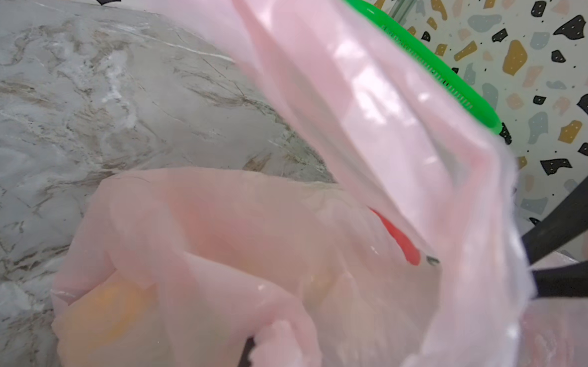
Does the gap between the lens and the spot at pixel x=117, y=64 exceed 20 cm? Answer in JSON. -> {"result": true}
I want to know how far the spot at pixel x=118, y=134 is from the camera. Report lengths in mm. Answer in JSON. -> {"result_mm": 351}
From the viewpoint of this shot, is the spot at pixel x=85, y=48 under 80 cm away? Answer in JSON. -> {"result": true}
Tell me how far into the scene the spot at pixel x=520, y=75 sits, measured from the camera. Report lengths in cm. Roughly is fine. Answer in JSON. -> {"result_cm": 68}
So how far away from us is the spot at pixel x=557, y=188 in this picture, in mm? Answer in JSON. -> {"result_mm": 662}
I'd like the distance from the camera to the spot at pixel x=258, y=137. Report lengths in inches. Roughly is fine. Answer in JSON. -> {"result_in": 18}
